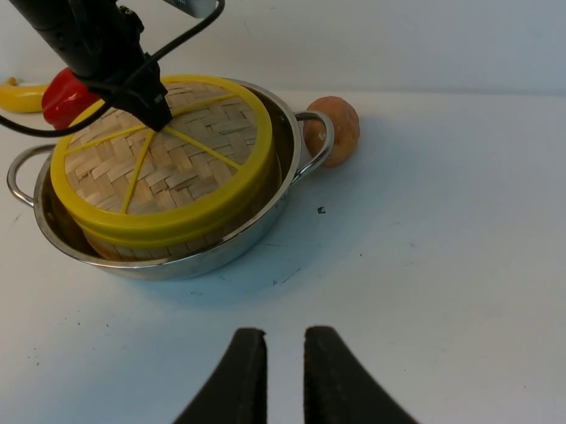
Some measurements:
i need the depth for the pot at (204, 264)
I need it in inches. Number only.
19.9

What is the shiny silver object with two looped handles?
It is a metal pot.

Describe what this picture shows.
A black robot gripper reaches over a round woven steamer with a yellow rim sitting in a two-handled metal pot on a white table, with a red item, a yellow item and a brown roundish item nearby.

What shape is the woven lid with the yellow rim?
Round, like a disc

